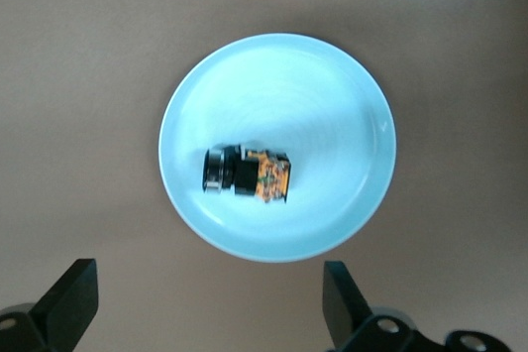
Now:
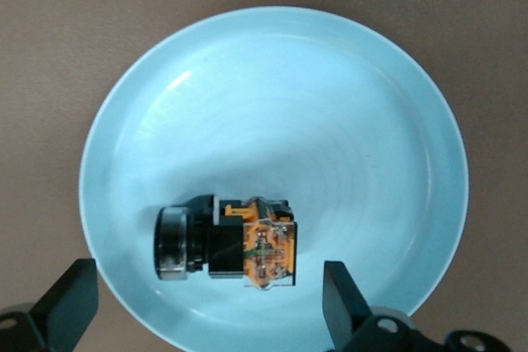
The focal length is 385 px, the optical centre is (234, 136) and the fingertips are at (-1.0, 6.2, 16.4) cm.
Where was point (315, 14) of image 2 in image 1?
[314, 41]
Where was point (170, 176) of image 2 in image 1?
[214, 130]
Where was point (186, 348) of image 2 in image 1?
[216, 239]
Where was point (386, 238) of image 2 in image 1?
[346, 183]
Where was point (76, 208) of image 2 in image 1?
[154, 146]
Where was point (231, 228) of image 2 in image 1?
[251, 163]
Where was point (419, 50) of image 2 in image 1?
[375, 67]
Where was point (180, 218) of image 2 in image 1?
[220, 156]
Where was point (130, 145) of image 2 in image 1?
[190, 109]
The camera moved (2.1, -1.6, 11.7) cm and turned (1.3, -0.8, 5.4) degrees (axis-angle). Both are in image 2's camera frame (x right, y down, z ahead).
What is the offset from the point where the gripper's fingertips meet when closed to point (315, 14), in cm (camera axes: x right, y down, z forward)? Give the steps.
In image 1: (314, 41)
Lens distortion: small
With the camera's turn undone = (314, 41) rotated by (-1.3, 0.8, -5.4) degrees = (310, 43)
Disparity in y = 43 - 14 = 29 px
Pixels from centre = 43 - 136 = -93 px
Depth = (focal length * move down - pixels from centre * move ahead) / disparity = (385 * (-1.6) - (-93) * 11.7) / 29 = (-616 - (-1088.1)) / 29 = 472.1 / 29 = 16.3 cm
Right of the camera = (x - centre x) * depth / focal length = (315 - 234) * 16.3 / 385 = 3.4 cm
Down from the camera = (y - centre y) * depth / focal length = (14 - 136) * 16.3 / 385 = -5.2 cm
From the fingertips = (right, down, depth) - fingertips = (3.4, -5.2, 16.3) - (-1.0, 6.2, 16.4) = (4.4, -11.4, -0.1) cm
Would closing now pinch that exact spot? no
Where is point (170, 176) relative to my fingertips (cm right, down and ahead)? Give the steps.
In image 1: (214, 130)
Lens distortion: small
With the camera's turn undone = (214, 130) rotated by (-1.3, 0.8, -5.4) degrees = (219, 140)
Disparity in x = 219 - 170 = 49 px
Pixels from centre = 219 - 234 = -15 px
Depth = (focal length * move right - pixels from centre * move ahead) / disparity = (385 * 2.1 - (-15) * 11.7) / 49 = (808.5 - (-175.5)) / 49 = 984 / 49 = 20.1 cm
Right of the camera = (x - centre x) * depth / focal length = (170 - 234) * 20.1 / 385 = -3.3 cm
Down from the camera = (y - centre y) * depth / focal length = (176 - 136) * 20.1 / 385 = 2.1 cm
From the fingertips = (right, down, depth) - fingertips = (-3.3, 2.1, 20.1) - (-1.0, 6.2, 16.4) = (-2.3, -4.1, 3.7) cm
Would closing now pinch that exact spot? no
